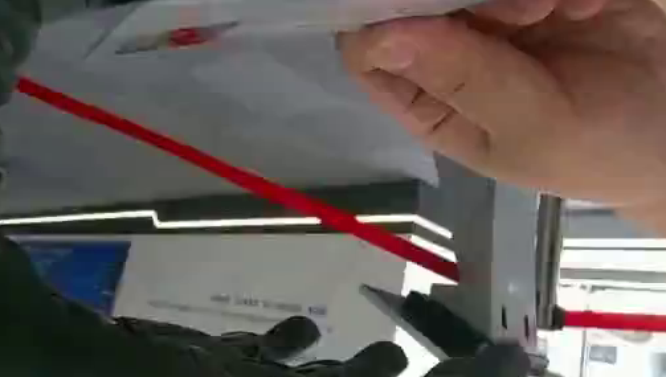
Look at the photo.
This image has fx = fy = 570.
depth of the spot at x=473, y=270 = 4 ft
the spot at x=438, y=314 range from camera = 4 ft
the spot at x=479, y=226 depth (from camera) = 4 ft
